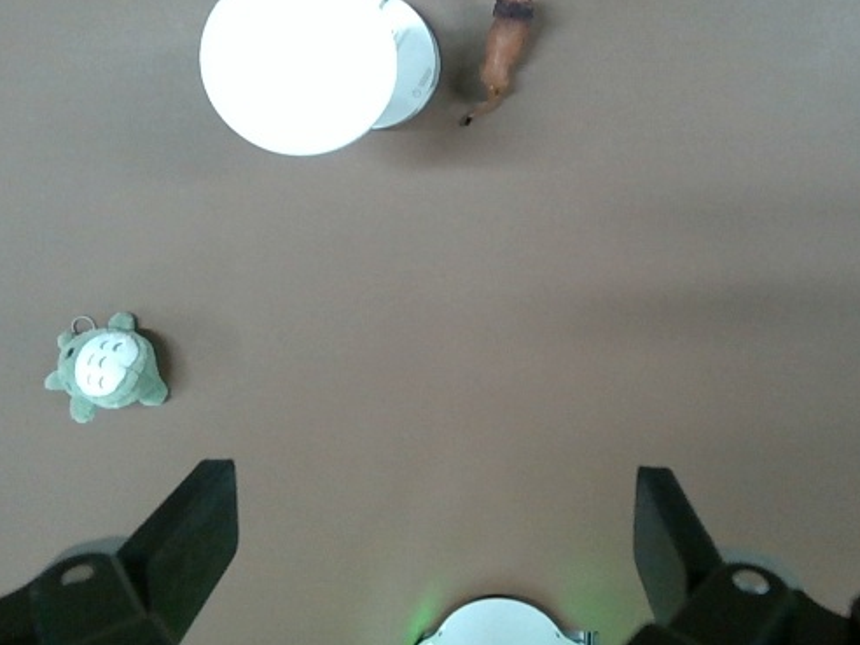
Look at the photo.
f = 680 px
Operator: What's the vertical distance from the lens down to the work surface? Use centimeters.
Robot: about 64.0 centimeters
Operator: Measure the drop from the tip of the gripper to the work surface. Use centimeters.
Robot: about 49.2 centimeters
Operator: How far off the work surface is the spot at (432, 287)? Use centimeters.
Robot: about 0.0 centimeters
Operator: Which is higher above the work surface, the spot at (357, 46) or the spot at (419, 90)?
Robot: the spot at (357, 46)
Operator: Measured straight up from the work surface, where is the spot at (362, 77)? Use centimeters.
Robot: about 22.2 centimeters
